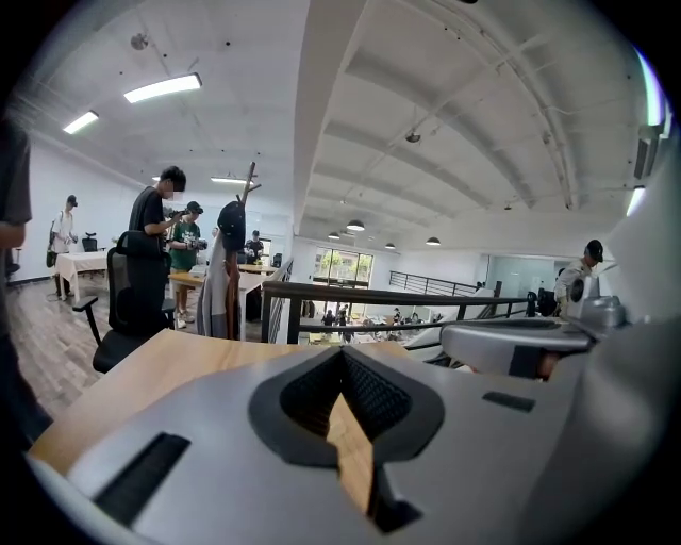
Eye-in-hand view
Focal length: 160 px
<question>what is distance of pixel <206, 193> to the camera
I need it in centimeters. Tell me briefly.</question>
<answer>The camera is separated from pixel <206, 193> by 389.5 cm.</answer>
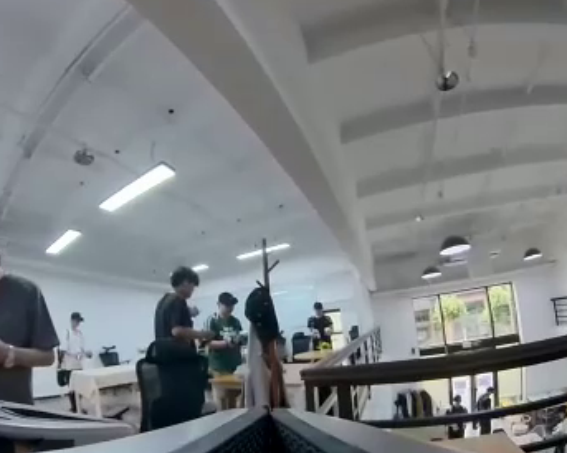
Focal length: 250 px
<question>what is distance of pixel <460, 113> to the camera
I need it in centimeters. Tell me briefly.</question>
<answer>The camera is separated from pixel <460, 113> by 300.6 cm.</answer>
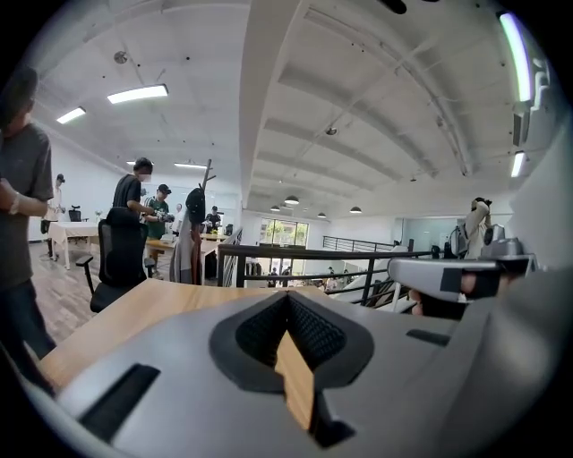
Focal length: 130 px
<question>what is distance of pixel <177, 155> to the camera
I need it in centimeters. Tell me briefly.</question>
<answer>The camera is separated from pixel <177, 155> by 391.5 cm.</answer>
